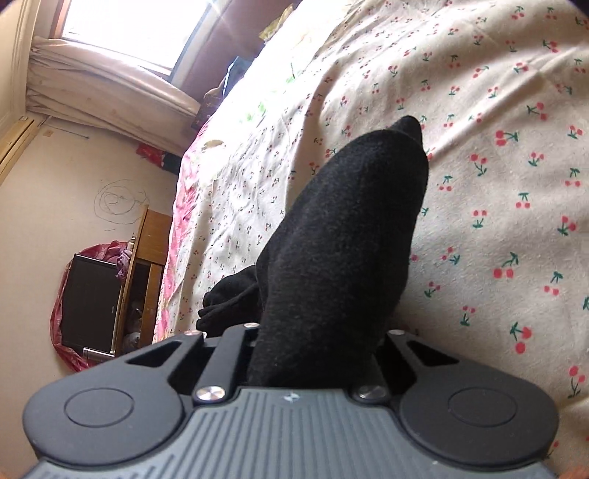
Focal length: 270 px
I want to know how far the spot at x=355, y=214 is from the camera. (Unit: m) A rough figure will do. 0.07 m
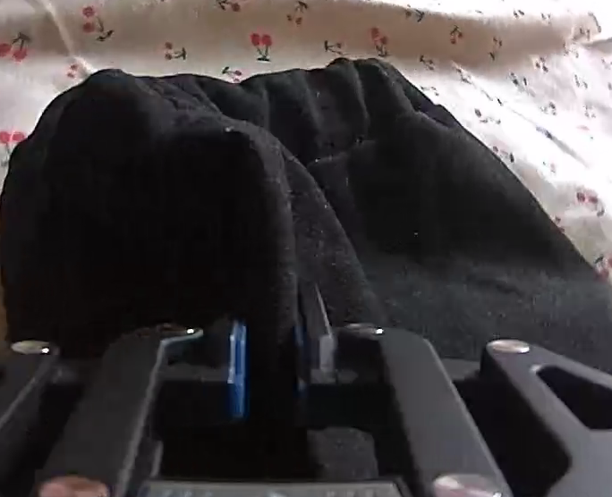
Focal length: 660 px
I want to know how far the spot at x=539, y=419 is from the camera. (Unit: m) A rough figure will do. 0.07 m
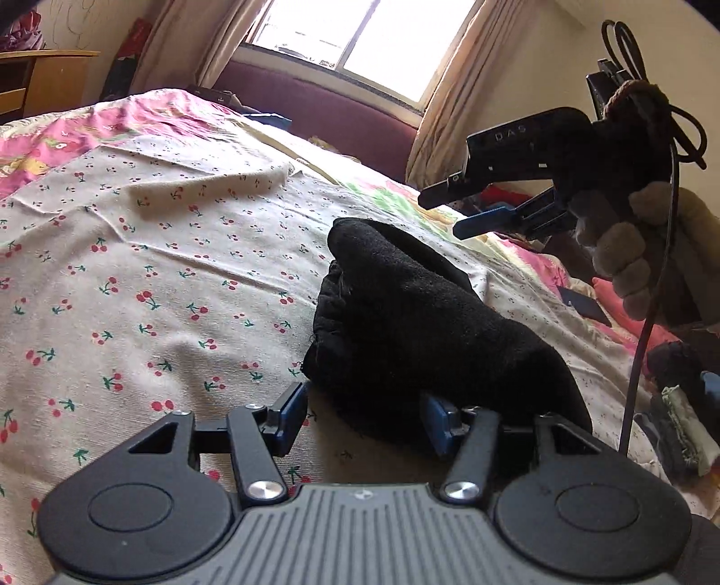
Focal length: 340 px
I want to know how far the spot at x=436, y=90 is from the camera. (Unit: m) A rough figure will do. 1.83 m
